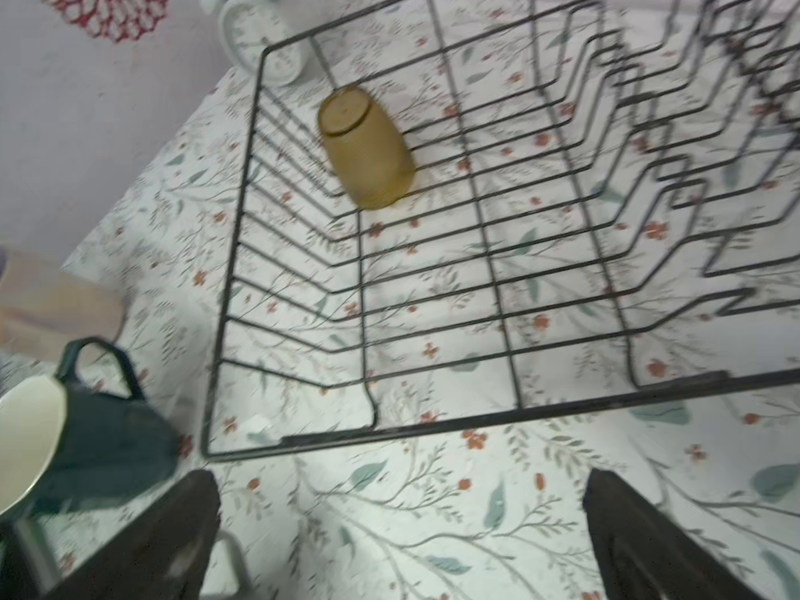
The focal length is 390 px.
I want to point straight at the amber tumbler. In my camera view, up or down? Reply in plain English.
Should be up.
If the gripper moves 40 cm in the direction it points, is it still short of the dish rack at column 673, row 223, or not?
No.
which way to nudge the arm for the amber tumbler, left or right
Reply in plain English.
That's left.
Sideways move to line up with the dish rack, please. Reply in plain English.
Close to 20.4 cm right.
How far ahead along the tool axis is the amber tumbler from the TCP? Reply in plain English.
Estimated 25.9 cm.
